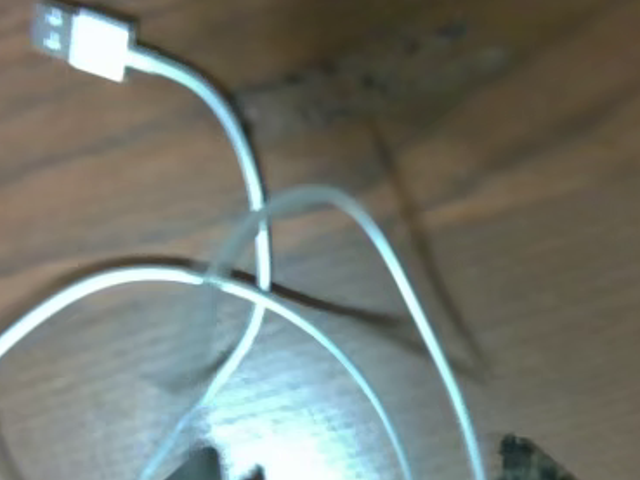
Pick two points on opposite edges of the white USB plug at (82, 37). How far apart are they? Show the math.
Physical span ≈ 2.7 cm
Edge pixels: (34, 21), (129, 54)
Span in pixels = √((129 - 34)² + (54 - 21)²) = 101 px
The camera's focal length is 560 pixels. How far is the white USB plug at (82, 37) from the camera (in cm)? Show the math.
Distance = focal length · physical span / span in pixels = 560 · 2.7 / 101 = 15.0 cm
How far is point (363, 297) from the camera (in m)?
0.177
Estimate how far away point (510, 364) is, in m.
0.184
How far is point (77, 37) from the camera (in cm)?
15.5
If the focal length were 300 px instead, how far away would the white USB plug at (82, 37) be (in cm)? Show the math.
Distance = focal length · physical span / span in pixels = 300 · 2.7 / 101 = 8.0 cm
